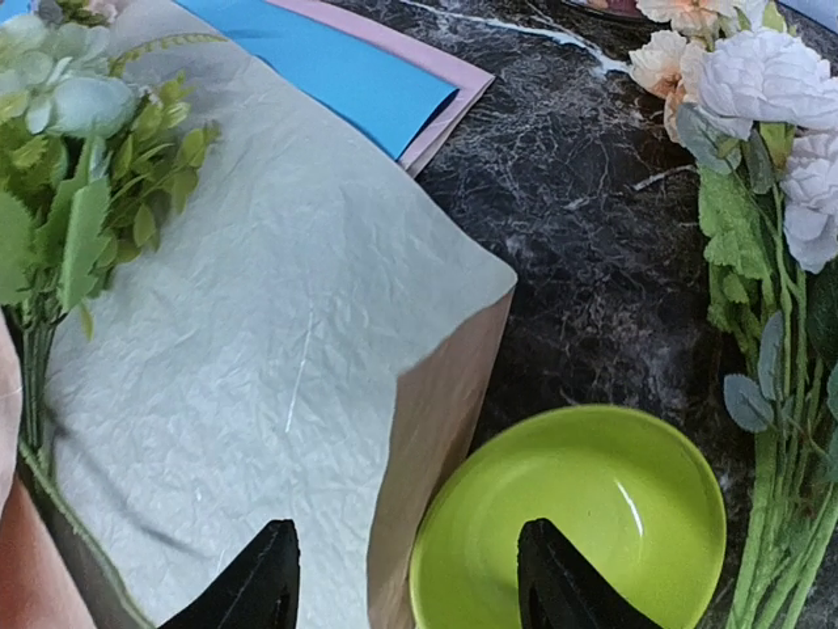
After flipping this image so left swaps with right, is the paper at (225, 405) on the left or right?
right
If the image were cropped to keep only x >= width / 2, would the part of the paper at (225, 405) be cut out?
yes
To keep the flower at (764, 75) in view, which half of the photo should you cover, the left or right?
left
